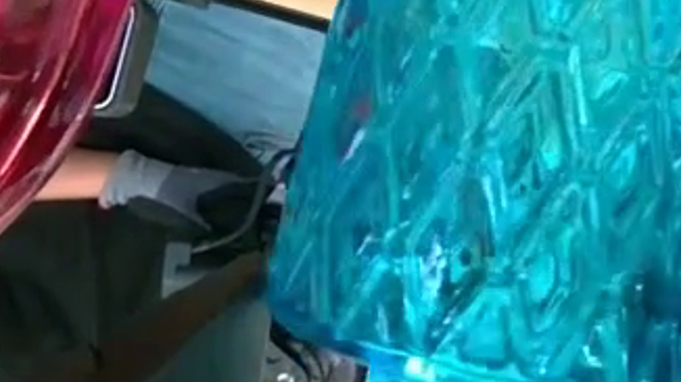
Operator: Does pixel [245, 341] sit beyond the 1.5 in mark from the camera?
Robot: Yes.
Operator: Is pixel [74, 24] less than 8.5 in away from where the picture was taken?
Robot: Yes.
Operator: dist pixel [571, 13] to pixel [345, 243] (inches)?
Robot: 1.6 in.
